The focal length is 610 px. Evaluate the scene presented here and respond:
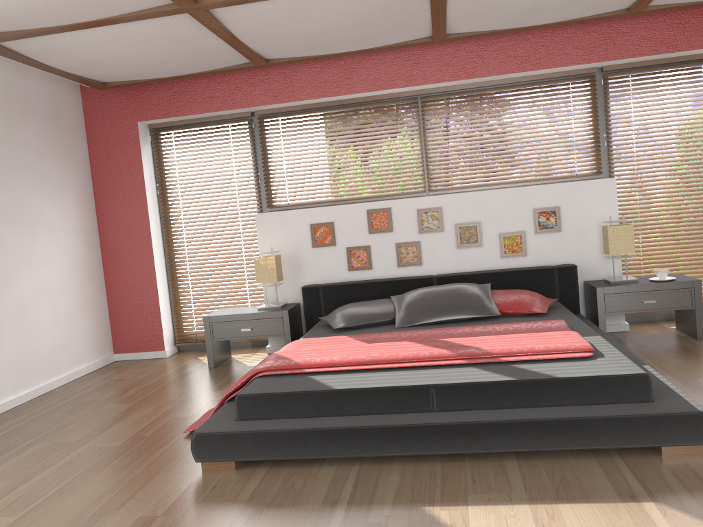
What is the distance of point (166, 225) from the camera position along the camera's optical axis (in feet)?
18.2

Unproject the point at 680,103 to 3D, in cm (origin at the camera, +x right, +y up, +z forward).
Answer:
(264, 128, 488)

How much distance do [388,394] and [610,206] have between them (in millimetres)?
2879

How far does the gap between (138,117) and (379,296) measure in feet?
8.66

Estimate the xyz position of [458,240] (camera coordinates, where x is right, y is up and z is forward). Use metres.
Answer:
(0.86, 0.18, 4.89)

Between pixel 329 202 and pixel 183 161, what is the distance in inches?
56.0

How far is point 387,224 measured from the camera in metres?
4.98

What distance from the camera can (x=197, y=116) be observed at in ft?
17.5

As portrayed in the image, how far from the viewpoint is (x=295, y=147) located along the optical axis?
5320 millimetres

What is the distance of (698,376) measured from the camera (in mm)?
3461

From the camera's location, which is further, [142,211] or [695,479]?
[142,211]

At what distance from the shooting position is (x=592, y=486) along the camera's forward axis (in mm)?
2274

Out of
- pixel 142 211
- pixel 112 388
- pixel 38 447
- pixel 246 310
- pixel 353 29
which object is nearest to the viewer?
pixel 38 447

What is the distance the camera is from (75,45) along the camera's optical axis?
12.8 ft

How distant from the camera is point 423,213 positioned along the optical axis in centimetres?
493

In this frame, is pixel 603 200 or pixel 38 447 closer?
pixel 38 447

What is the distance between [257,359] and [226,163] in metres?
1.76

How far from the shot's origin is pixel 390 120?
524cm

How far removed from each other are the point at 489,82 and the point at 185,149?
8.98 feet

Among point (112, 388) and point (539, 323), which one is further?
point (112, 388)

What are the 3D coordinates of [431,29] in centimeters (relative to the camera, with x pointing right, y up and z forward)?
(58, 169, 440)

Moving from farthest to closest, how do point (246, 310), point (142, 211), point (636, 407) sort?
1. point (142, 211)
2. point (246, 310)
3. point (636, 407)

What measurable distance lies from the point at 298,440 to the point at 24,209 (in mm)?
3123
